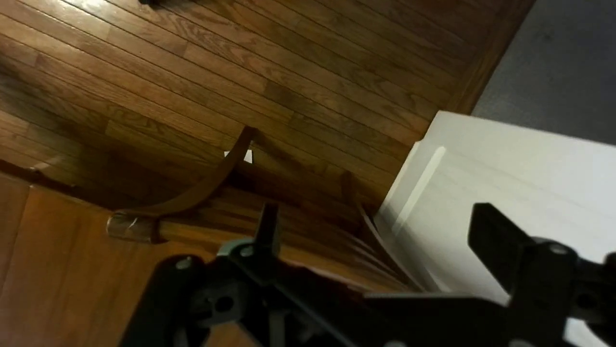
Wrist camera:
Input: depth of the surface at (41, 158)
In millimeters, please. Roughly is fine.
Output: That's 1210 millimeters.
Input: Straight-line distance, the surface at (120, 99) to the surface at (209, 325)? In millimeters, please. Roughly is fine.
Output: approx 1248 millimeters
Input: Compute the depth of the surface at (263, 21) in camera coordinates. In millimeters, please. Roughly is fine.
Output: About 1129 millimeters from the camera.
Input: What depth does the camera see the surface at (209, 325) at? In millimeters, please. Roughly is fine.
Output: Estimated at 114 millimeters.
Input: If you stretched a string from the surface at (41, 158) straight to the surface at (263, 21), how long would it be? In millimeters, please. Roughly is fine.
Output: Looks like 888 millimeters.
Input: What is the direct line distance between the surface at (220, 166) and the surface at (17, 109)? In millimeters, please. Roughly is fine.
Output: That's roughly 897 millimeters.
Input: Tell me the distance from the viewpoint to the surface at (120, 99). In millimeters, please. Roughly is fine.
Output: 1169 millimeters from the camera.
